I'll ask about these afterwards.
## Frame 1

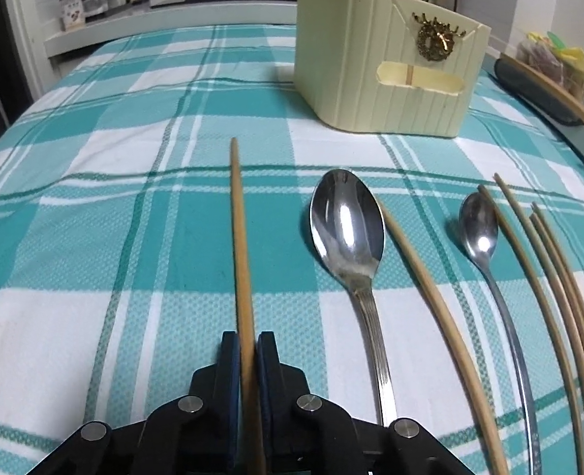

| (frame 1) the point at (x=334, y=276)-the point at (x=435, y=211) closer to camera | the point at (x=334, y=276) |
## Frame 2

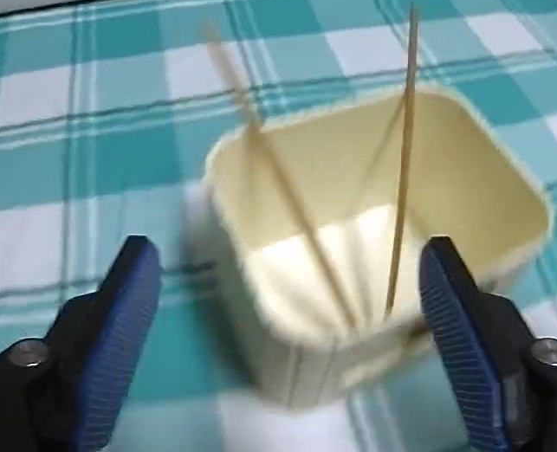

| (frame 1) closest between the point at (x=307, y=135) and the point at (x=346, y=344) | the point at (x=346, y=344) |
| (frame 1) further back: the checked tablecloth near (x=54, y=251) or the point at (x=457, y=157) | the point at (x=457, y=157) |
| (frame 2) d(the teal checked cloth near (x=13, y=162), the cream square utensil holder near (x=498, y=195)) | 0.39 m |
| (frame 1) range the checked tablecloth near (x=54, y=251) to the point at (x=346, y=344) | 0.17 m |
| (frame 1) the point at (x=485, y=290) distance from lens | 0.16 m |
